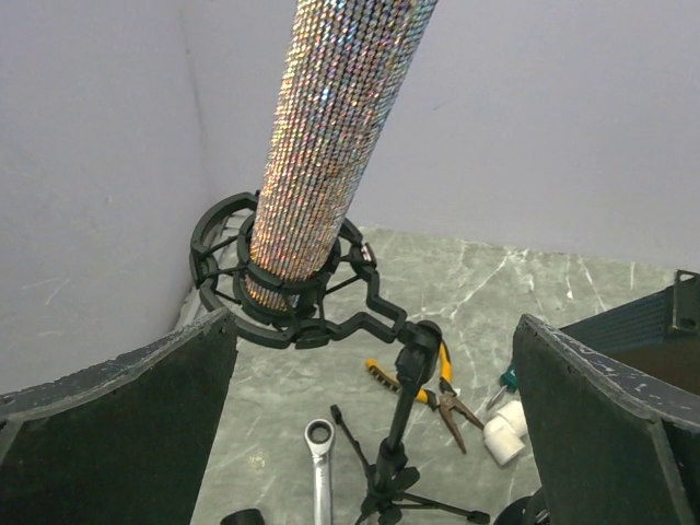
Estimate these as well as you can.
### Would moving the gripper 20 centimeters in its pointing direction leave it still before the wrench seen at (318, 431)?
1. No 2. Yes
1

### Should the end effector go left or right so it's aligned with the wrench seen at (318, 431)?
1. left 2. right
1

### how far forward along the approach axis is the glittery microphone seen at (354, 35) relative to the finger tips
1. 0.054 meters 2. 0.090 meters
1

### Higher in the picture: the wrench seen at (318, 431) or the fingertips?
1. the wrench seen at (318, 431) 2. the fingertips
2

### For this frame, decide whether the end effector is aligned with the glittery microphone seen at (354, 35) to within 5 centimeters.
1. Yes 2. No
2

